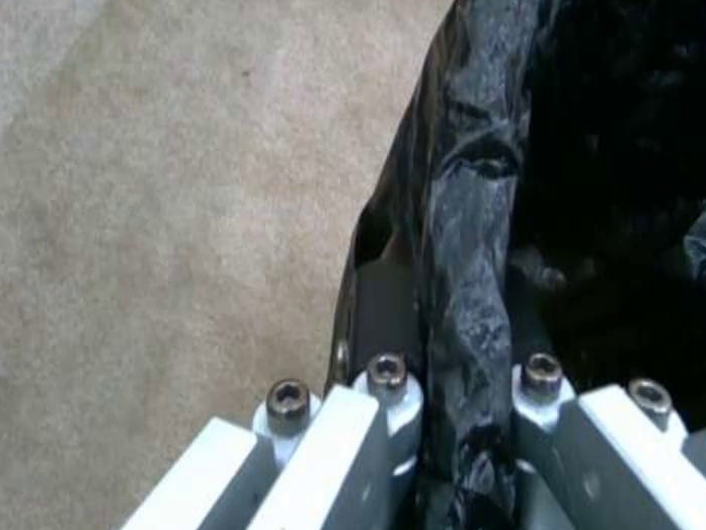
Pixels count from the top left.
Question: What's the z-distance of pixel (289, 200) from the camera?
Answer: 58.5 centimeters

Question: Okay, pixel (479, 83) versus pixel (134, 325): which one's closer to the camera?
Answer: pixel (479, 83)

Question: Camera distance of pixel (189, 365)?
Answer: 44.9 centimeters

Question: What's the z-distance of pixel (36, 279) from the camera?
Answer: 42.6 centimeters

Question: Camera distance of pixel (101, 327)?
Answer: 43.1 centimeters

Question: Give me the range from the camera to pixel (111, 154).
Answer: 50.9 centimeters

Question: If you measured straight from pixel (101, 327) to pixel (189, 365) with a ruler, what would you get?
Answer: 7.5 centimeters

